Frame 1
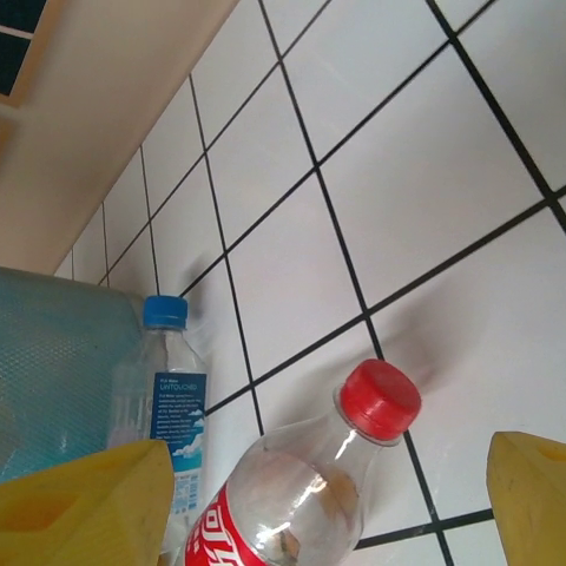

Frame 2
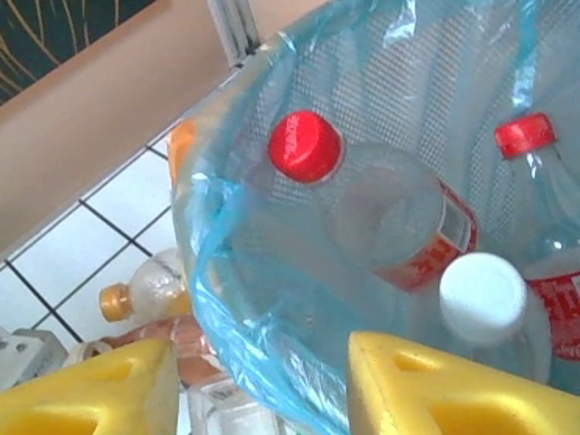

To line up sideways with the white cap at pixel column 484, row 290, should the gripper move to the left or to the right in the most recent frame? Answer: Right
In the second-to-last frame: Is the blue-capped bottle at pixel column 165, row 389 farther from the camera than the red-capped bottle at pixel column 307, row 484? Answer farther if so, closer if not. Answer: Farther
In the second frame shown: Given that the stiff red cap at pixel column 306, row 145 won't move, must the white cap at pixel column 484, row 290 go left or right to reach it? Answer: Left
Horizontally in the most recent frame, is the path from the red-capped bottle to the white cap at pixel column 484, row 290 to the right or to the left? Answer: Right
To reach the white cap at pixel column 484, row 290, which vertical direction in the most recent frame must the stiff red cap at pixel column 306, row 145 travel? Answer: Down
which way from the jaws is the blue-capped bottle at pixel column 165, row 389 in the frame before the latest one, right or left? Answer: Left
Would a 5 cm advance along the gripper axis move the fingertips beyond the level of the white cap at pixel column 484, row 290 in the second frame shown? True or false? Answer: False
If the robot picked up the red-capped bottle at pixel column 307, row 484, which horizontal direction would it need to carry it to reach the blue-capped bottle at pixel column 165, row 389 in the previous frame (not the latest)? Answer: Left
